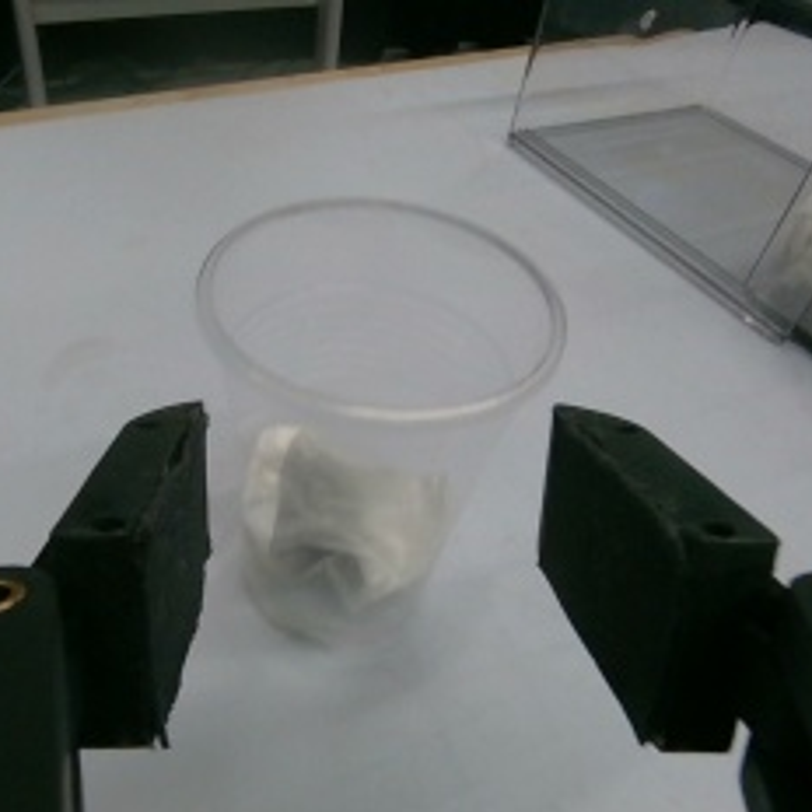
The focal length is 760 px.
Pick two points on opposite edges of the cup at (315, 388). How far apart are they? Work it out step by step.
Physical span ~ 6.1 cm
Endpoints: (199, 320), (470, 480)
Span in the image = sqrt((470 - 199)**2 + (480 - 320)**2) = 315 px
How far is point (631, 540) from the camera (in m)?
0.08
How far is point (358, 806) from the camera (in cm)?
17.1
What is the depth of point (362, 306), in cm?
17.5
